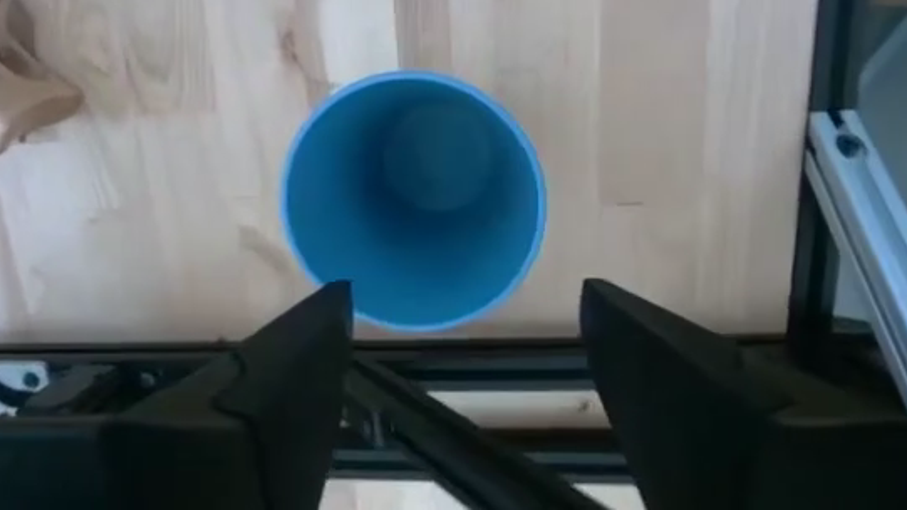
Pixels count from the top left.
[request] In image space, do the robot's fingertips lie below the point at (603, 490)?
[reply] No.
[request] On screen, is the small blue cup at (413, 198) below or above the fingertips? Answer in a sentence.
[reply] In the camera image, the small blue cup at (413, 198) is above the fingertips.
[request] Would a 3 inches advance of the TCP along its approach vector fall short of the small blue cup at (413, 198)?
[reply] Yes.
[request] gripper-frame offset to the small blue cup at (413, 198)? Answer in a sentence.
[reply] It's 1.4 centimeters left, 2.8 centimeters down and 15.5 centimeters forward in the gripper's frame.
